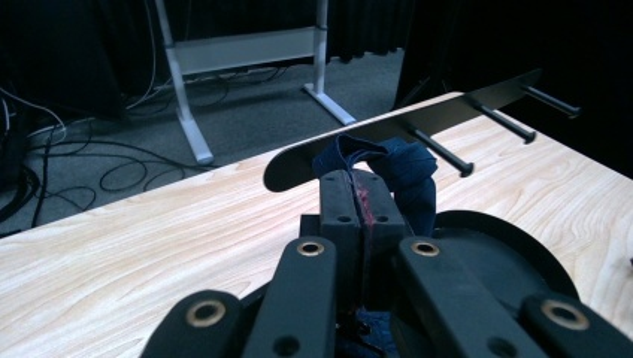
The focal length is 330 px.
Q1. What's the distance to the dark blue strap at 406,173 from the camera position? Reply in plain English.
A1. Estimated at 132 mm.

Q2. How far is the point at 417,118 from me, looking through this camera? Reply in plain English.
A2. 182 mm.

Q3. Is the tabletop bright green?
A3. No, the tabletop is a light wood colour.

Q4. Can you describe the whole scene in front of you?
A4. My dark gripper is closed on a piece of dark blue fabric above a light wood-grain table. A long black bar with several pegs and a round black base are also at the table. Behind it are a grey floor with loose cables, a pale metal frame and dark curtains.

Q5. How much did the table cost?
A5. I can't tell from the photo.

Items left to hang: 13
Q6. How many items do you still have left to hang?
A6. I have 13 items left to hang.

